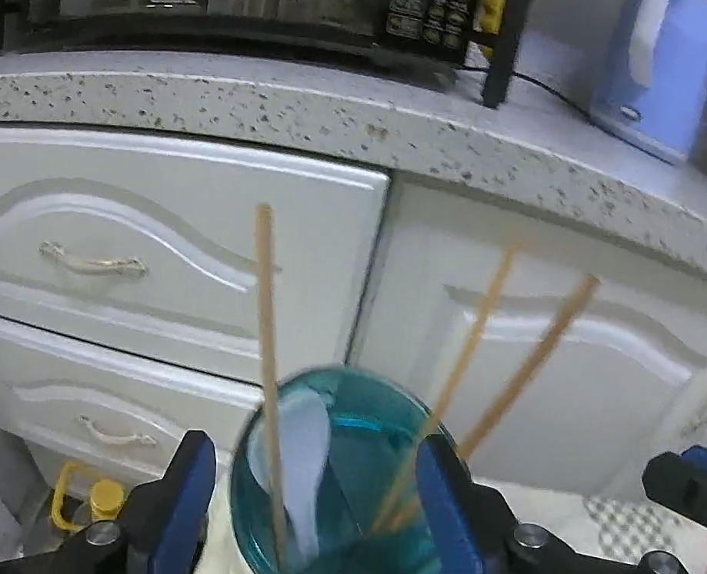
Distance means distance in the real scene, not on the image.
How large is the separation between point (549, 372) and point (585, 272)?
0.108 m

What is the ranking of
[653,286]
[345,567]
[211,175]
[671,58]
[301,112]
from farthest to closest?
1. [671,58]
2. [653,286]
3. [211,175]
4. [301,112]
5. [345,567]

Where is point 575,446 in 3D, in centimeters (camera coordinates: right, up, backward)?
(24.6, -16.7, -45.9)

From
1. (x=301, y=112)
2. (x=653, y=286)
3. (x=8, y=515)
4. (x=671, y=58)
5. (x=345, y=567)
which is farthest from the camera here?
(x=8, y=515)

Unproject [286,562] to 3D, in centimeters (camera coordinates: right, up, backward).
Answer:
(-3.0, -12.8, -19.3)

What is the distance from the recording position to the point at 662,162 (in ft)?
1.616

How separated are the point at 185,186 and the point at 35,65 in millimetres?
195

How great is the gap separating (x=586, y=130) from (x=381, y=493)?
0.442m

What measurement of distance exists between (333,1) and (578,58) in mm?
496

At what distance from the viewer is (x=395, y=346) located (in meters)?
0.409

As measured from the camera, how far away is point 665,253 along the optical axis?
0.318 m

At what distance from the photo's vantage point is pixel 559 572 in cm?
6.5

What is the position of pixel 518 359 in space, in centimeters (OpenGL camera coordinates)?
(14.8, -6.3, -40.3)

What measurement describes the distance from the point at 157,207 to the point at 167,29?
18.1 centimetres

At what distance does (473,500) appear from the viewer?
0.296 ft

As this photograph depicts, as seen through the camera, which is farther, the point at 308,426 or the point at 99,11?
the point at 99,11

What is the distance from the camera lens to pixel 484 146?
287mm

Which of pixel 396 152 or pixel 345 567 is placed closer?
pixel 345 567

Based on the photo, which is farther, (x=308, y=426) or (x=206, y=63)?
(x=206, y=63)

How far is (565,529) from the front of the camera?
0.332 m

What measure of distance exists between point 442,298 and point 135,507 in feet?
1.050

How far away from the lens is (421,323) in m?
0.393

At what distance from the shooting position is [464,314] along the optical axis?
1.259ft
